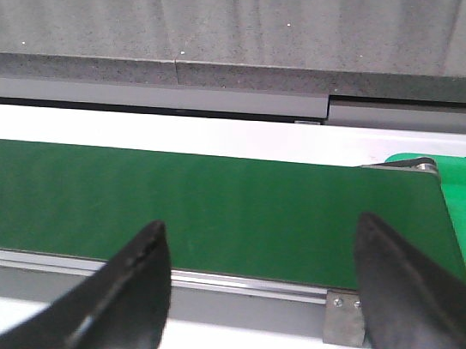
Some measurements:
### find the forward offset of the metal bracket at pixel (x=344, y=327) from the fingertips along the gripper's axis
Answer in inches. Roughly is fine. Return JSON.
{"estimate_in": 6}

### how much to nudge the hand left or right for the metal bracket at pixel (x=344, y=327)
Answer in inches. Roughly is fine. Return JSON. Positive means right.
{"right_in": 3}

